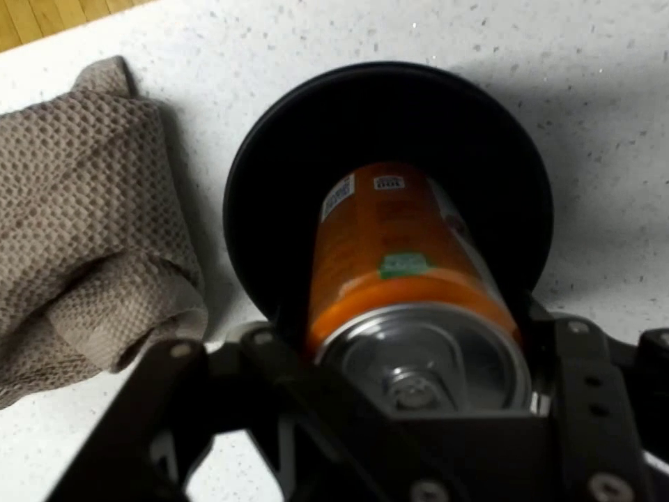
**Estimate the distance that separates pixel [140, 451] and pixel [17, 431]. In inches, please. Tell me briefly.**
Around 13.5 in, point to point.

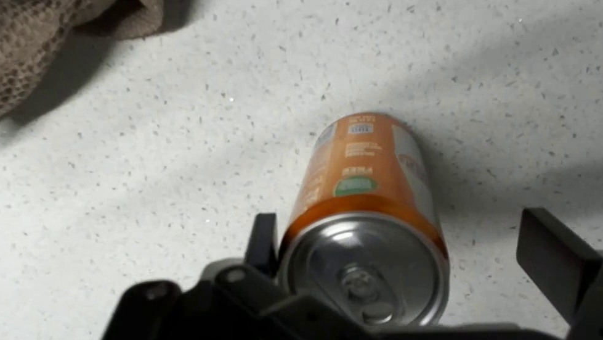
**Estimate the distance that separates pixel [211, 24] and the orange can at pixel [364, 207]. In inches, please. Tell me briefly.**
Around 5.2 in, point to point.

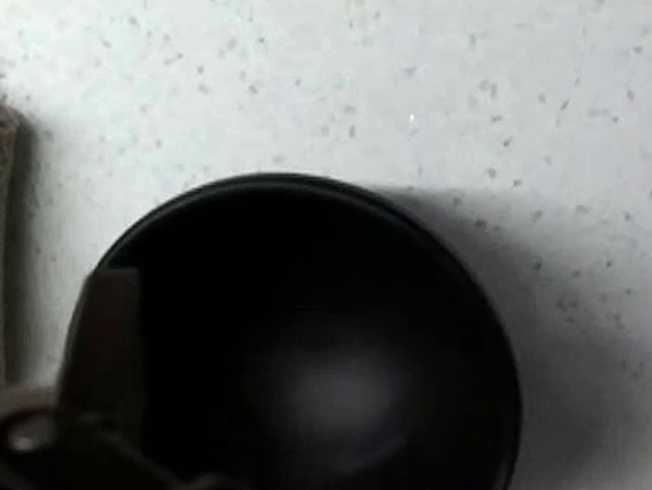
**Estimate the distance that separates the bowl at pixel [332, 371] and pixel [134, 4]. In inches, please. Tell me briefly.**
Around 5.0 in, point to point.

